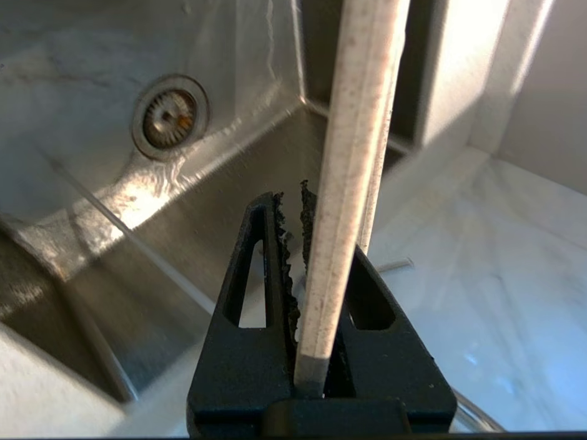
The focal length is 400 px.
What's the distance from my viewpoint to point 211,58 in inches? I'd say 20.0 in.
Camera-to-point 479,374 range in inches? Roughly 19.6 in from the viewpoint.
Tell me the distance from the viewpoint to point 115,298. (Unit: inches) The camera is 19.1 in from point 115,298.
